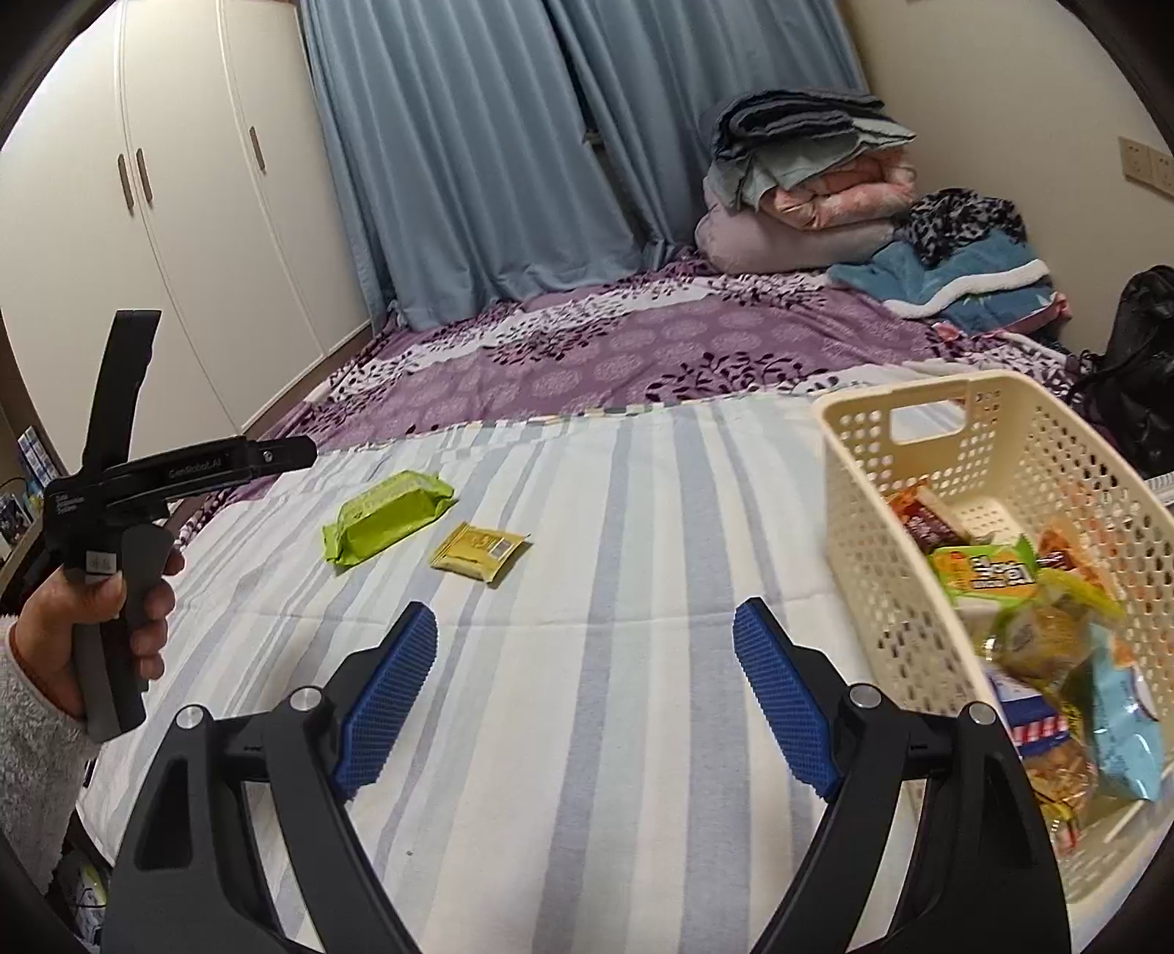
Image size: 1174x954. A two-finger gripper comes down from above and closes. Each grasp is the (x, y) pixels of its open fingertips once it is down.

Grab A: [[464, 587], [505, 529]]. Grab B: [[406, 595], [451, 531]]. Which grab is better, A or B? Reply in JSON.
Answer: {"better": "A", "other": "slips"}

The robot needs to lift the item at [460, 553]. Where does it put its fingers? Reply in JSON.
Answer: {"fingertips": [[451, 582], [498, 527]]}

